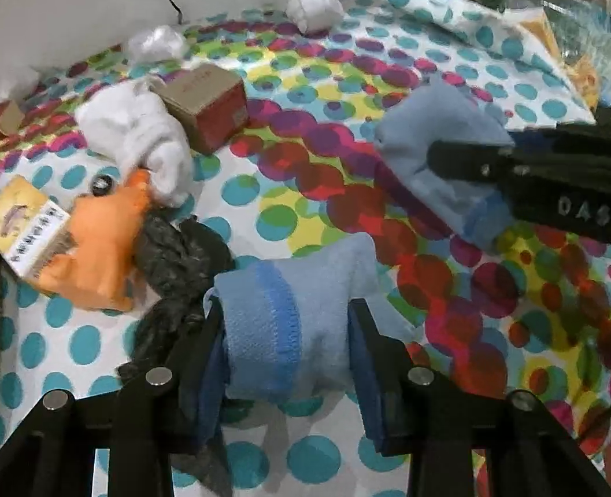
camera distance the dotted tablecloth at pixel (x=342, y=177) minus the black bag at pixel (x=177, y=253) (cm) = 5.8
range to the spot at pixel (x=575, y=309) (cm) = 17.0
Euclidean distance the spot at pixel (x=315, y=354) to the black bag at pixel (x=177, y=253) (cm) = 9.1
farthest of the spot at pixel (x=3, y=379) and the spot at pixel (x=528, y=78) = spot at pixel (x=528, y=78)
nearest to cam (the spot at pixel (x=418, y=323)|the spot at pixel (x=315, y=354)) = spot at pixel (x=315, y=354)
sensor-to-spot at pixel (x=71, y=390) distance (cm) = 15.8
